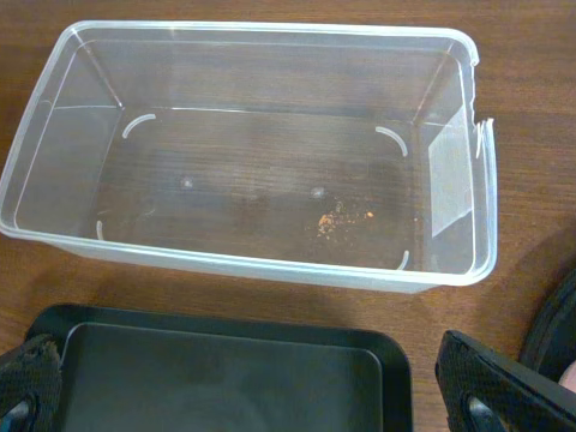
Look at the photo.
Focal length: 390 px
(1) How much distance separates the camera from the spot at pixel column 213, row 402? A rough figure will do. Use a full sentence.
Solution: Seen from the camera, the spot at pixel column 213, row 402 lies at a depth of 0.29 meters.
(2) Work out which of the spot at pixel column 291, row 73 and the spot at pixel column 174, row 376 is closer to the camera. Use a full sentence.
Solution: From the camera's viewpoint, the closer of the spot at pixel column 291, row 73 and the spot at pixel column 174, row 376 is the spot at pixel column 174, row 376.
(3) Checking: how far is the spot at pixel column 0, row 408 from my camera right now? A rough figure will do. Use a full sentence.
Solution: The estimated depth of the spot at pixel column 0, row 408 from the camera is 0.07 meters.
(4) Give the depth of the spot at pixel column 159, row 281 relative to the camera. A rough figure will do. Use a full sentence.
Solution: Measured from the camera, the spot at pixel column 159, row 281 is 0.32 meters away.
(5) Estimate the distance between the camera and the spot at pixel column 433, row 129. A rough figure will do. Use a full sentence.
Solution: The camera sees the spot at pixel column 433, row 129 at a depth of 0.33 meters.
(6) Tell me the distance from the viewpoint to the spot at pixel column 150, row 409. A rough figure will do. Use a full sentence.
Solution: The spot at pixel column 150, row 409 appears at a camera distance of 0.28 meters.
